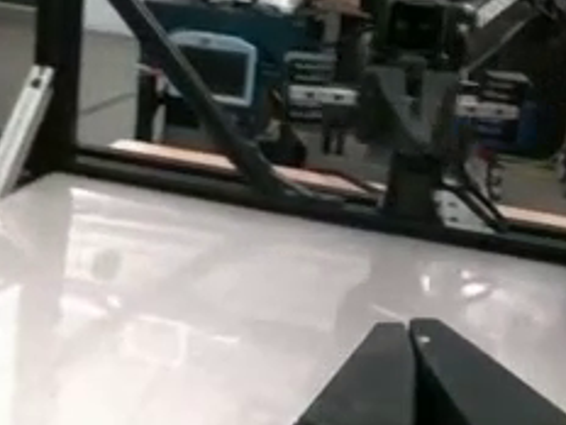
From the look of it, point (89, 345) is 47.2 cm from the camera.
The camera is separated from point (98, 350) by 46.7 cm.
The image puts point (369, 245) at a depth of 70.8 cm.
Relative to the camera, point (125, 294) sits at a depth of 54.4 cm.
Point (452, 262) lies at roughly 69.4 cm from the camera.
